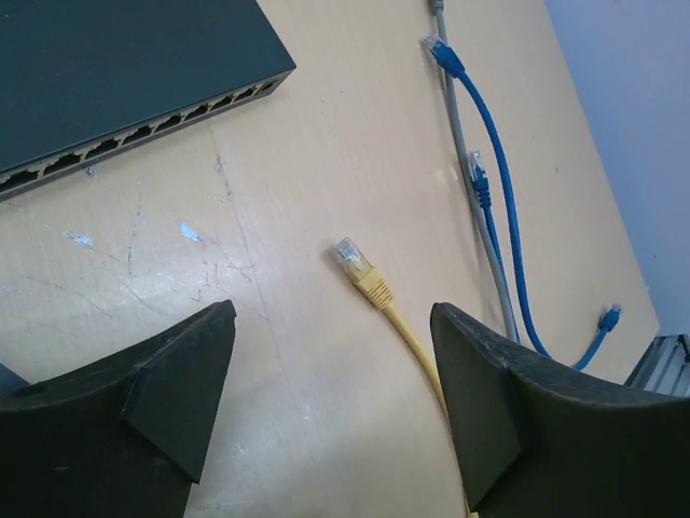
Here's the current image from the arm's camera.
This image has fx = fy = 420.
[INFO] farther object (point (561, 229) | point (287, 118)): point (561, 229)
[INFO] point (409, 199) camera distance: 262 millimeters
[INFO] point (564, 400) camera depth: 63 millimeters
